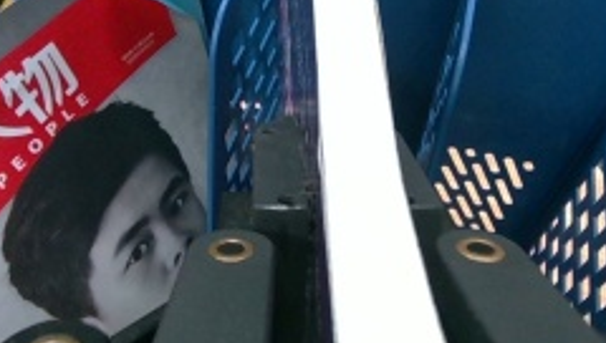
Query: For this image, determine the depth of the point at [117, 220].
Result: 269 mm
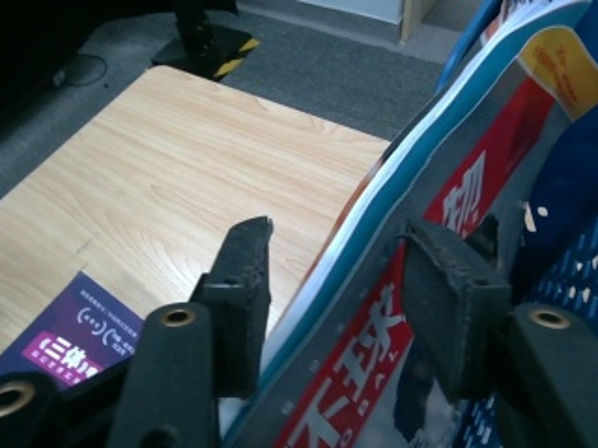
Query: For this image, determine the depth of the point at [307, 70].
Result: 1494 mm
